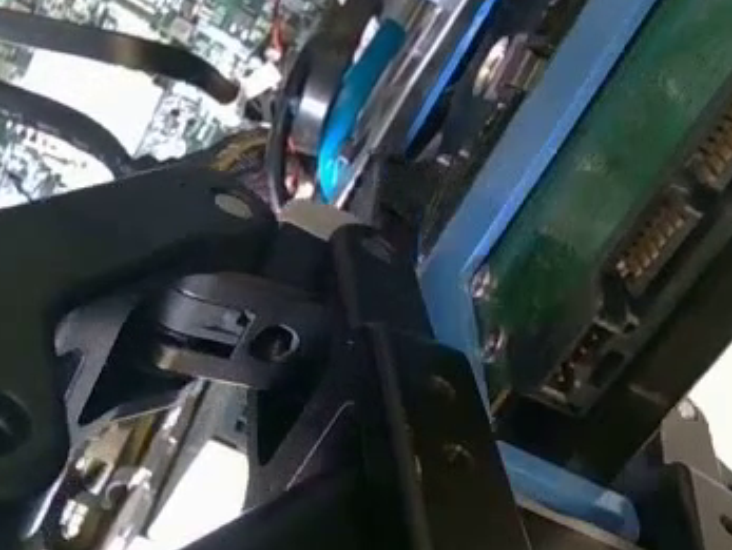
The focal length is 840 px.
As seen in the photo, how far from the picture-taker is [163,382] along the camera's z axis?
0.337 feet

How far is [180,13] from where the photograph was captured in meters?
0.306

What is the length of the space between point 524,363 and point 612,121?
3.5 centimetres

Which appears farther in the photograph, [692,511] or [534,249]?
[534,249]

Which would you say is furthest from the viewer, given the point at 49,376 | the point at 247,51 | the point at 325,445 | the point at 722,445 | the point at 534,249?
the point at 722,445

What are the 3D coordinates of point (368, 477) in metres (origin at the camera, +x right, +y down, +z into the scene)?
(0.000, 0.020, 0.082)

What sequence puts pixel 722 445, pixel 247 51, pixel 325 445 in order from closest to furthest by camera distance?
1. pixel 325 445
2. pixel 247 51
3. pixel 722 445

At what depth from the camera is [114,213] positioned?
0.096m

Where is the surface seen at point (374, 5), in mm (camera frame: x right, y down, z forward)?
(2, -66, 206)

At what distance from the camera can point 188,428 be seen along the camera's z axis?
24.9 cm

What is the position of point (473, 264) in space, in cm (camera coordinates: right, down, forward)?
(1.7, -0.2, 12.9)

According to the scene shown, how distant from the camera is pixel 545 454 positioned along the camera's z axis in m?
0.108

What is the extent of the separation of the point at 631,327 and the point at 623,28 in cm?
4.3

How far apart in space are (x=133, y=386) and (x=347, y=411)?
2.6cm

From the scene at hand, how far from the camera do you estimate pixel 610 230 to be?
0.332 feet

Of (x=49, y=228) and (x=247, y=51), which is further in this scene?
(x=247, y=51)

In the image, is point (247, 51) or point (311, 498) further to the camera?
point (247, 51)

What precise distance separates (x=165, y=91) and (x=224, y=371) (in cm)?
23.6

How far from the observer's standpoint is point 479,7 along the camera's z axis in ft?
0.570

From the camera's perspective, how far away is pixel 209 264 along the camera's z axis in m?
0.100

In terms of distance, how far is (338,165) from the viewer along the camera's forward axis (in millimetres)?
225

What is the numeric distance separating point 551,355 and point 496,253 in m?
0.027

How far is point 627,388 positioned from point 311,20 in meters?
0.231
